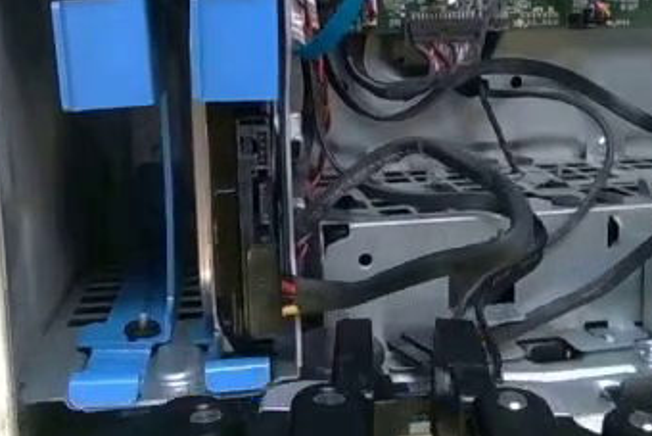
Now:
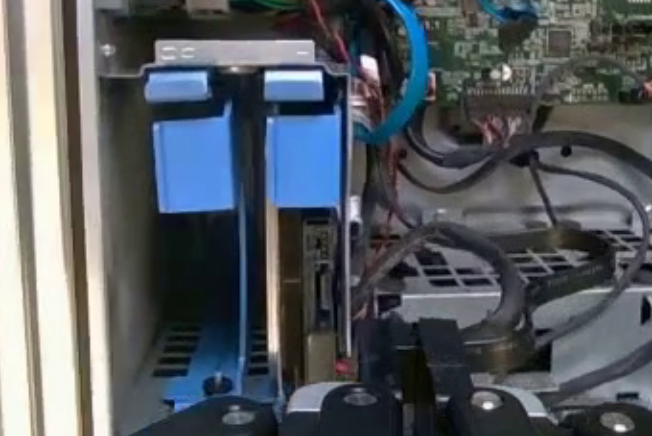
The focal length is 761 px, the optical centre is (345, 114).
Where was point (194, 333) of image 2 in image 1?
[116, 283]
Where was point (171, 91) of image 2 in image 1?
out of view
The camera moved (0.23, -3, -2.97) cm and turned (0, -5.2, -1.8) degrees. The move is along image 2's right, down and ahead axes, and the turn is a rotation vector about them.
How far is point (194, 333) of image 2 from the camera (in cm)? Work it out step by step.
Same point in image 1: (116, 283)
Lens distortion: small
Without the rotation = (116, 283) rotated by (0, 5.2, 1.8) degrees = (184, 273)
Parallax in y = 273 − 333 = -60 px
Pixels from centre = 273 − 114 = 159 px
Depth = (focal length × move down − pixels from centre × move ahead) ÷ parallax = (761 × (-3) − 159 × (-2.97)) ÷ (-60) = (-2283 − (-472.23)) ÷ (-60) = -1810.77 ÷ (-60) = 30.2 cm
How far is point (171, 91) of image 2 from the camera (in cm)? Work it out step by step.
Same point in image 1: out of view, so can't triangulate
Estimated depth ≈ 20.5 cm
